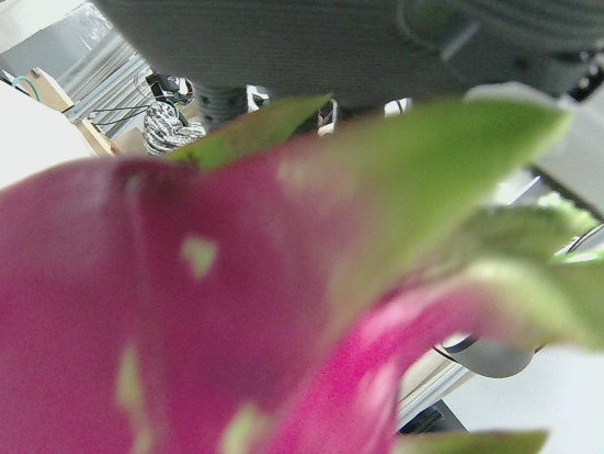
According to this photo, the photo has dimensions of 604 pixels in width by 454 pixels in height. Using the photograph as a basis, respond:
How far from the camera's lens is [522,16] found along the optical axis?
7.2 cm

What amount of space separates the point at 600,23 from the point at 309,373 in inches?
2.97

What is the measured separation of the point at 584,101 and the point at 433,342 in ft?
0.197

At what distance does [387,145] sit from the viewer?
0.320ft

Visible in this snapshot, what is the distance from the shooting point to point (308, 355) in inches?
3.87

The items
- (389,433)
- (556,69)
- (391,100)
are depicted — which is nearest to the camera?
(556,69)

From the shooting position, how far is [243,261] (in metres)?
0.098

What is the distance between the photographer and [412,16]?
81 millimetres

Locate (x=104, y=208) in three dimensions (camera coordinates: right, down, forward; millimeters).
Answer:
(-38, -3, 97)

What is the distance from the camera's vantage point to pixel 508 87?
0.093 meters

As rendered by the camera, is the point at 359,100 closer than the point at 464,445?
Yes

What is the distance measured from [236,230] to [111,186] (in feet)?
0.086

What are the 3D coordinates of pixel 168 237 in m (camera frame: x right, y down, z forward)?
(-0.026, 0.002, 0.097)

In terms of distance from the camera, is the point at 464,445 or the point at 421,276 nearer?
the point at 421,276

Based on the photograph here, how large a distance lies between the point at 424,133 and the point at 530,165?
21 millimetres

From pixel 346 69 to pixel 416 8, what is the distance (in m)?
0.020

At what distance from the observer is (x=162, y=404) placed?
8.9 cm

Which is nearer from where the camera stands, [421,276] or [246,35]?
[246,35]

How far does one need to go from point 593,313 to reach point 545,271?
0.046ft

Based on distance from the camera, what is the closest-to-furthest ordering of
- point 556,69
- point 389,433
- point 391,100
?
point 556,69 → point 391,100 → point 389,433

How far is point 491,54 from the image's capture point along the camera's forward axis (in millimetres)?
82

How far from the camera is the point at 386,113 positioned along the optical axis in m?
0.103

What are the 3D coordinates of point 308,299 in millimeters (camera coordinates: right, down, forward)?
(1, 14, 98)
